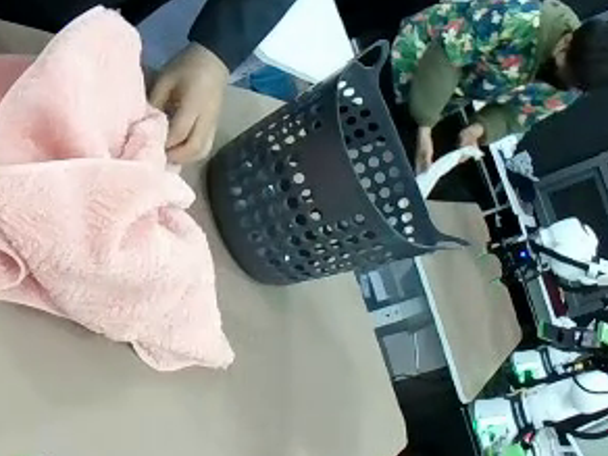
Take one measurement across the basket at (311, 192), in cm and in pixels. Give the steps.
True size ≈ 20.2 cm
Edge pixels: (288, 105), (355, 269)
Apparent size = √((355 - 288)² + (269 - 105)²) = 177 px
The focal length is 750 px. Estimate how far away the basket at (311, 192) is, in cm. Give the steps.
Depth = focal length × true size / apparent size = 750 × 20.2 / 177 = 85.6 cm
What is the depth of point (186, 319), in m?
0.66
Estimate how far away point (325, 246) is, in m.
0.85
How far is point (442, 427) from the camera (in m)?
2.04
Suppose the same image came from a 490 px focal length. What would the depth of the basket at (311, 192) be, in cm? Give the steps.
Depth = focal length × true size / apparent size = 490 × 20.2 / 177 = 55.9 cm
